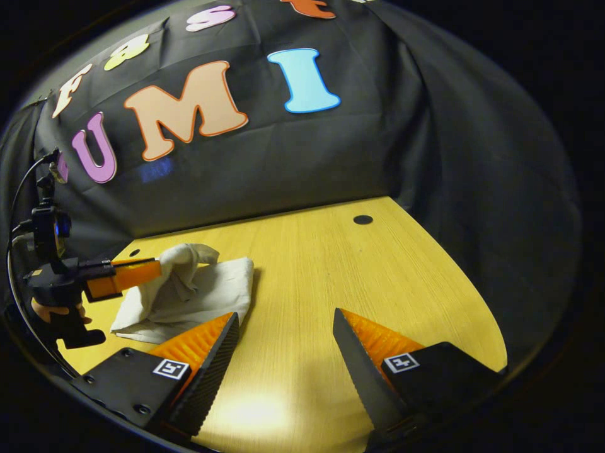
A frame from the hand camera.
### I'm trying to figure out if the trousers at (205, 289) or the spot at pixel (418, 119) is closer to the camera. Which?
The trousers at (205, 289)

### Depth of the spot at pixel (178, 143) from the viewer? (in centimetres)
50.8 cm

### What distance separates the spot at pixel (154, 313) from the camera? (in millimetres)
292 mm

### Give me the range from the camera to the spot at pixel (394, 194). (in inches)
26.7 in

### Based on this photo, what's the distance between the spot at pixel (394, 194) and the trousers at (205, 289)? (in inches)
26.8 in

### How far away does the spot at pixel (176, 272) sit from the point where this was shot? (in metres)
0.337 m

